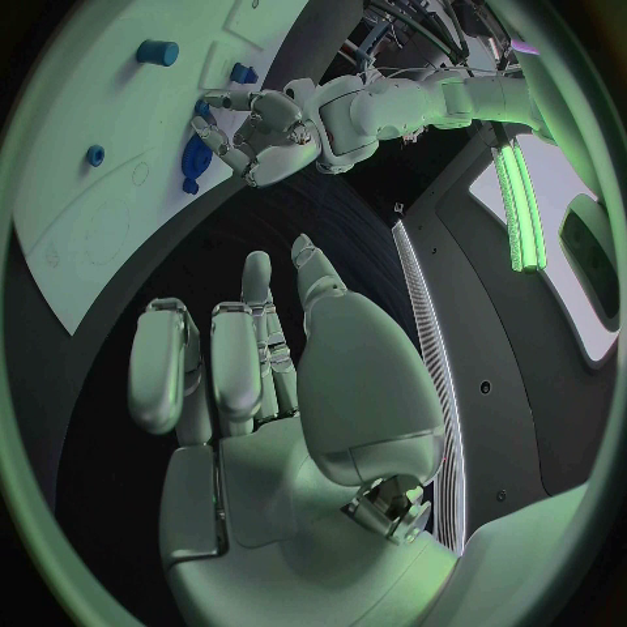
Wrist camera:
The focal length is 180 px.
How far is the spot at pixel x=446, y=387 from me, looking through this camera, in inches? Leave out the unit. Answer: 50.1
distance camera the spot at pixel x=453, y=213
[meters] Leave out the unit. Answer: 1.752
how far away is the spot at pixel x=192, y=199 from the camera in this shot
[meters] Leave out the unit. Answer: 0.251
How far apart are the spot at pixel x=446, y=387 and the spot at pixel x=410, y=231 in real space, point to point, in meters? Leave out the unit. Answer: 2.054
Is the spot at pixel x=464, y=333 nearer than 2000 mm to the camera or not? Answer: Yes
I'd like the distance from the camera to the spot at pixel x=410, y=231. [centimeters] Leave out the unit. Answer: 247.5
